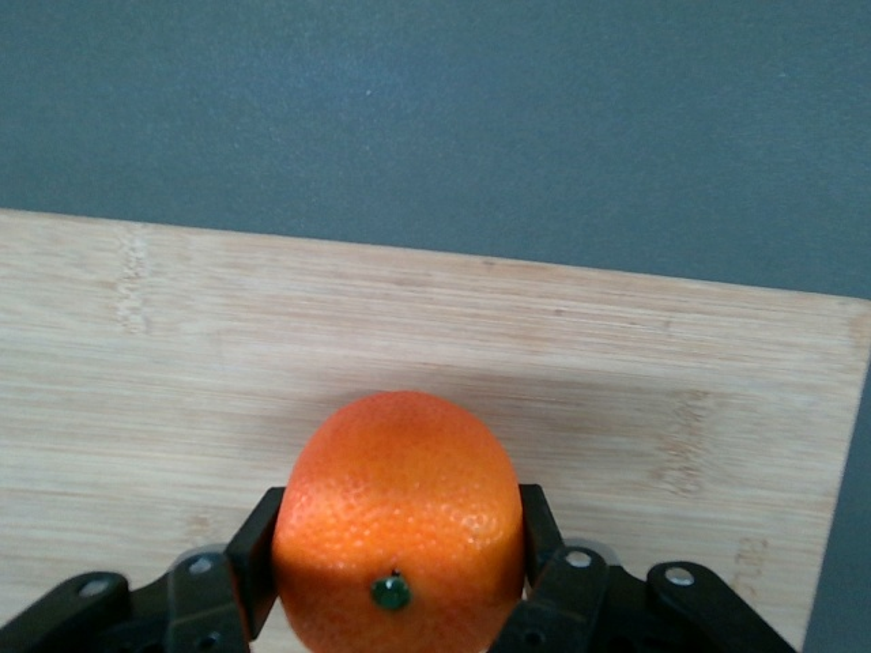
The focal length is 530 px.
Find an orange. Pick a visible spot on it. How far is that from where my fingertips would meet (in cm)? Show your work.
Where the fingertips would meet: at (406, 531), depth ≈ 16.4 cm
Orange: at (398, 543), depth ≈ 11.6 cm
Ahead = object depth - fingertip depth = 11.6 - 16.4 = -4.8 cm
Right of the fingertips ≈ 0.1 cm
Down from the fingertips ≈ -1.6 cm
Straight-line distance = √(ahead² + right² + down²) = √((-4.8)² + 0.1² + (-1.6)²) = 5.1 cm
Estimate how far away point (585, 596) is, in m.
0.098
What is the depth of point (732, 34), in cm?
16.8
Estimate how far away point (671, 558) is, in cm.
18.1
